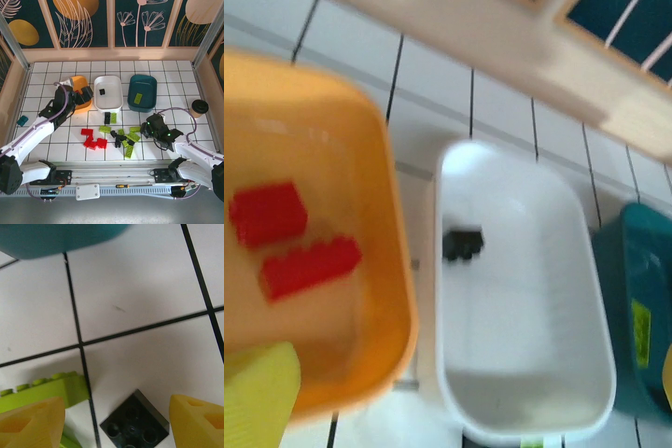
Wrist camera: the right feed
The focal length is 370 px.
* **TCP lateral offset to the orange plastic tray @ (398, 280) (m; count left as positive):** 0.055
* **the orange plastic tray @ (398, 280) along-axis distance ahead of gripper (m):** 0.141
